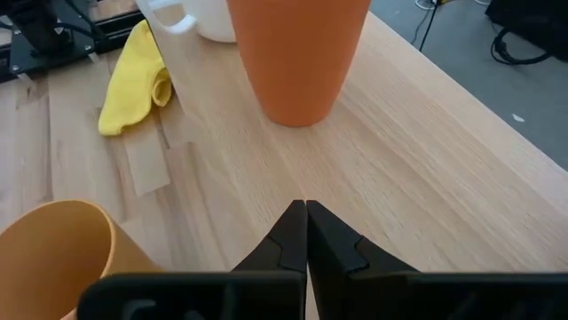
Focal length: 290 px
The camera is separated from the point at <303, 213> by 9.2cm.
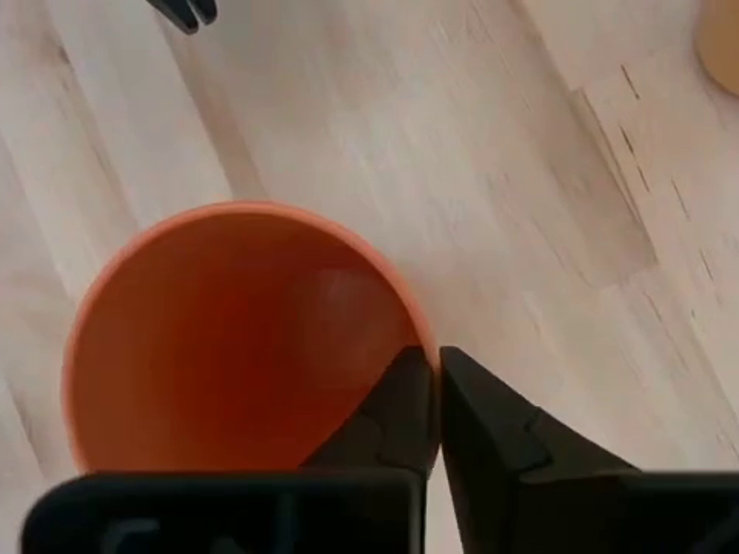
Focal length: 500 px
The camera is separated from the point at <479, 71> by 19.4cm.
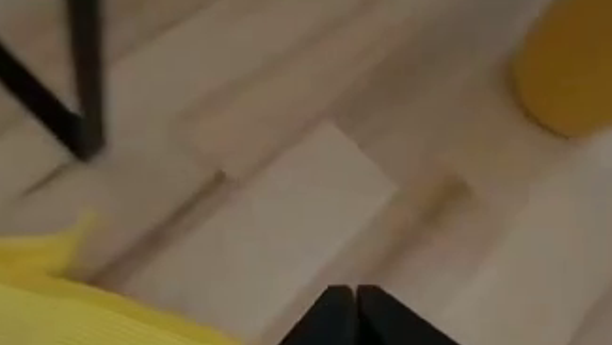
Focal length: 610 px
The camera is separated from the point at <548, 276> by 25.8cm.
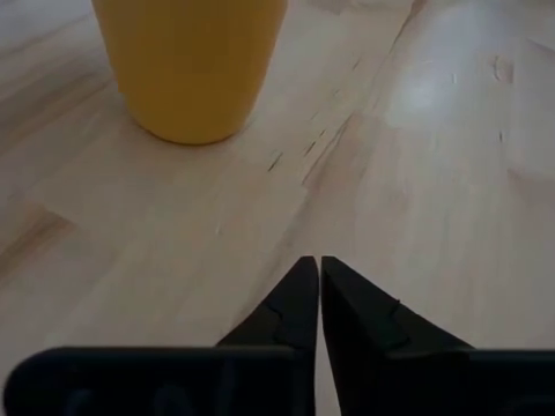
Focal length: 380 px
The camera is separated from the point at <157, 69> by 14.0cm.
